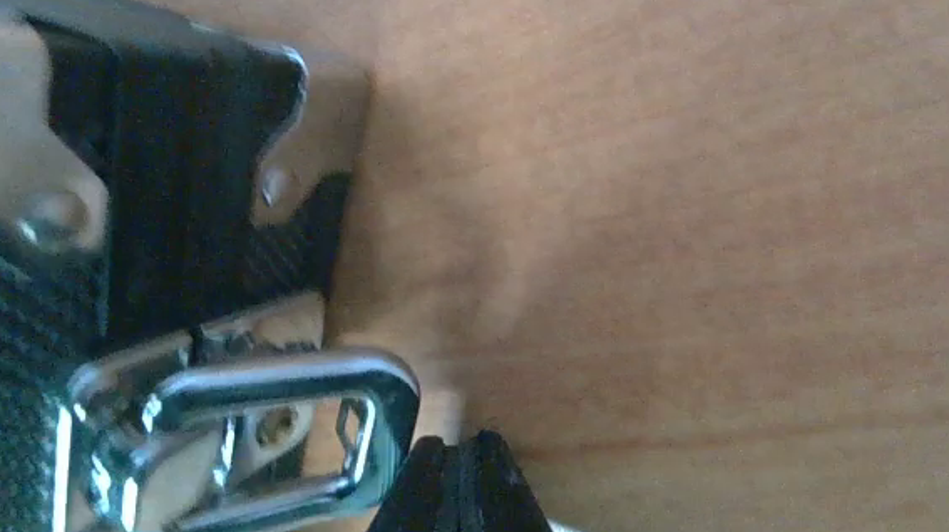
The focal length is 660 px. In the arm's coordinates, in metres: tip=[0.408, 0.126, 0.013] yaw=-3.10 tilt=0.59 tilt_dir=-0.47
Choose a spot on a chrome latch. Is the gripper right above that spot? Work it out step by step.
Chrome latch: pixel (176, 427)
Where the gripper would land: (465, 461)
Gap right in the image ≈ -0.014 m
Gap up in the image ≈ 0.018 m
Image right, in the arm's axes = (cos(yaw), sin(yaw)) = (cos(-3.10), sin(-3.10)) = (-0.999, -0.042)
Image up, in the arm's axes = (-sin(yaw), cos(yaw)) = (0.042, -0.999)
Move = gap right * image right + gap up * image up = -0.014 * (-0.999, -0.042) + 0.018 * (0.042, -0.999) = (0.015, -0.017) m
Goal = tip + move = (0.408, 0.126) + (0.015, -0.017) = (0.423, 0.109) m
Distance to move = sqrt(0.015^2 + (-0.017)^2) = 0.023 m
Lined up (within 0.02 m)? 0.023 >= 0.02, so no
